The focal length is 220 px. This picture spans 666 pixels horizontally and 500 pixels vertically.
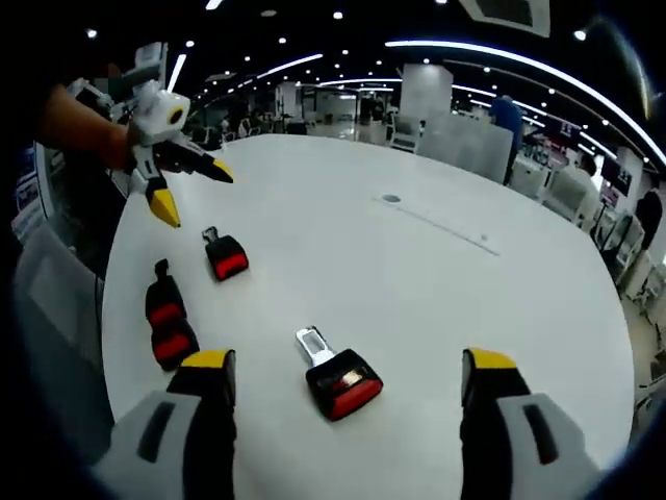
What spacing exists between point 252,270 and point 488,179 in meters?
0.95

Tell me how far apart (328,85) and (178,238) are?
22.907 feet

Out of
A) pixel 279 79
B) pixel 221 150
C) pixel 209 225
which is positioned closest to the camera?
pixel 209 225

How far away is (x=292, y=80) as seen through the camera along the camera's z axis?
4.85 m

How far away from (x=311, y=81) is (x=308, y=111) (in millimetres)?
1155

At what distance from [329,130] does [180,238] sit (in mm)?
6092

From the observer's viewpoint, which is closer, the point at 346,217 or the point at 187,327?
the point at 187,327

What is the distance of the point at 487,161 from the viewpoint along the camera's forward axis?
759 mm

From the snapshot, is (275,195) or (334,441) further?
(275,195)

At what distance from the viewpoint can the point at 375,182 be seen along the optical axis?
1.816 ft

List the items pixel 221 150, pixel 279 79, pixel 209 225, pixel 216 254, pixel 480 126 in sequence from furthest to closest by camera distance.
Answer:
pixel 279 79 > pixel 221 150 > pixel 480 126 > pixel 209 225 > pixel 216 254

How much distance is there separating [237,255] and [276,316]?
0.10 m

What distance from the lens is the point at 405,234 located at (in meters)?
0.36

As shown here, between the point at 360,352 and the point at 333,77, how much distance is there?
23.616 ft

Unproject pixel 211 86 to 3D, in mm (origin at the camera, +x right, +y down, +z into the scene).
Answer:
(-3650, -4781, 4045)

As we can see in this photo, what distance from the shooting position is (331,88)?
492.1cm

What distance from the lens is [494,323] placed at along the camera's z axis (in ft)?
0.69

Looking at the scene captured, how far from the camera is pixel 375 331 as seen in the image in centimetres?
21.2

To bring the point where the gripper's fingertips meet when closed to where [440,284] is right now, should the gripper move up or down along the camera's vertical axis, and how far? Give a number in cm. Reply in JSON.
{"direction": "up", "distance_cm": 2.3}

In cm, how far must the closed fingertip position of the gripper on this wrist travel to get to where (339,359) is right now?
4.1

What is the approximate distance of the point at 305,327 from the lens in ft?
0.70

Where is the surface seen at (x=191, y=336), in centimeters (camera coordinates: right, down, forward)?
(-14.5, 8.0, 16.9)

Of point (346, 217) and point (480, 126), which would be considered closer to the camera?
point (346, 217)

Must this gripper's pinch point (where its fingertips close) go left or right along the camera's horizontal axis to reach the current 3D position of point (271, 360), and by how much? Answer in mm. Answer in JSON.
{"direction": "left", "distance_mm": 68}

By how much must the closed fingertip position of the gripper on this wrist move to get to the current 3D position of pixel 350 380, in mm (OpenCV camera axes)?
(3, 31, 17)

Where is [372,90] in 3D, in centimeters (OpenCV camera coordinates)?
(92.0, -473.3, 496.6)

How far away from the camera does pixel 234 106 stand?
4.20 m
